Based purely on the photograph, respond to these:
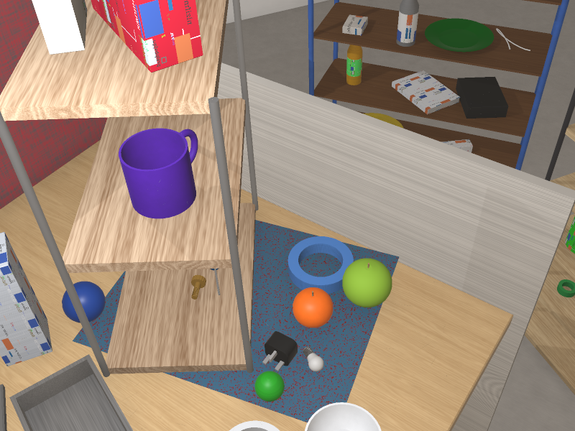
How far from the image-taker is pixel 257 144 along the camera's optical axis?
4.620 ft

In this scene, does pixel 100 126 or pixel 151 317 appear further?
pixel 100 126

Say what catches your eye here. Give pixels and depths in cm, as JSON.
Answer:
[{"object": "plug", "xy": [279, 350], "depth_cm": 94.6}]

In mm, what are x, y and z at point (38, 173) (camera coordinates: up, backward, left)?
(84, -1285, 500)

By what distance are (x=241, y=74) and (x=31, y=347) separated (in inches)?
20.87

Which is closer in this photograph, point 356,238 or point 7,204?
point 7,204

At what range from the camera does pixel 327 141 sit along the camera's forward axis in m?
1.272

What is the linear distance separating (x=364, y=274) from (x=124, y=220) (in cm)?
37.8

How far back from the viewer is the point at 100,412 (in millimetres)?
920

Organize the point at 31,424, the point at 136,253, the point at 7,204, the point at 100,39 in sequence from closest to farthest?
1. the point at 100,39
2. the point at 136,253
3. the point at 31,424
4. the point at 7,204

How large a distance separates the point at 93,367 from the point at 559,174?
7.022 feet

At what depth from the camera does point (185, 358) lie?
966 mm

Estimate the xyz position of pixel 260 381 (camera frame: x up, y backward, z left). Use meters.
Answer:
(-0.235, -0.907, 0.038)

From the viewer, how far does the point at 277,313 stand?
3.411ft

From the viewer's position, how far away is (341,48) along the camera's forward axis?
328.9cm

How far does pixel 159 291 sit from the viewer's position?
106.0cm

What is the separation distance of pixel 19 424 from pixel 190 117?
517 mm

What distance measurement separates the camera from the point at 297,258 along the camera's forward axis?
109.1cm
